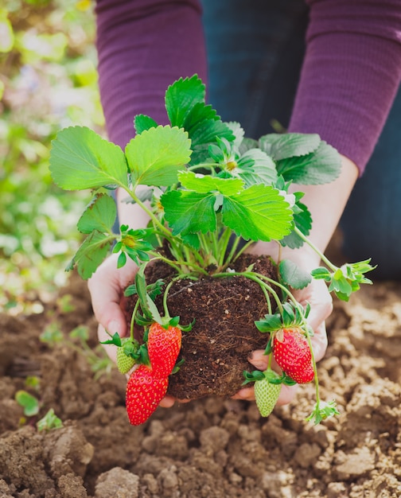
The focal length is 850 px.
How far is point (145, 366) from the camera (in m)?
0.640
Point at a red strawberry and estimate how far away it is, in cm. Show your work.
Location: (143, 394)
Endpoints: (134, 425), (150, 369)
Apparent size = √((150 - 134)² + (425 - 369)²) = 58 px
True size ≈ 4.3 cm
Distance from the camera = focal length · true size / apparent size = 850 · 4.3 / 58 = 63.0 cm
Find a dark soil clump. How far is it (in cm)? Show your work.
Location: (216, 328)
Endpoints: (198, 398), (241, 256)
Apparent size = √((241 - 198)² + (398 - 256)²) = 148 px
True size ≈ 11.4 cm
Distance from the camera = focal length · true size / apparent size = 850 · 11.4 / 148 = 65.5 cm
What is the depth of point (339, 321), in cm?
89.6
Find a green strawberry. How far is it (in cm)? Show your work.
Location: (266, 394)
Endpoints: (264, 416), (269, 370)
Apparent size = √((269 - 264)² + (416 - 370)²) = 46 px
True size ≈ 3.5 cm
Distance from the camera = focal length · true size / apparent size = 850 · 3.5 / 46 = 64.7 cm
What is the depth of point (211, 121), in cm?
63.2
